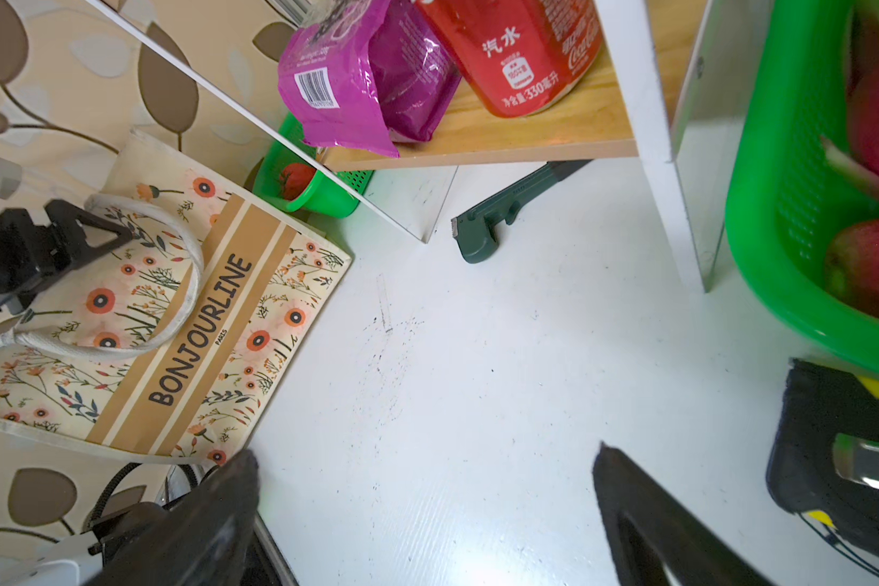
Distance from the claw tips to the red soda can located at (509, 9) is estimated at 153 mm.
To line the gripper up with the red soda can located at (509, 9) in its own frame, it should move 33 mm to the right and 107 mm up.
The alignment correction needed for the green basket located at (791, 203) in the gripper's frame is 186 mm to the right and 32 mm up.
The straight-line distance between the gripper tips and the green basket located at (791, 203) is 219 mm.
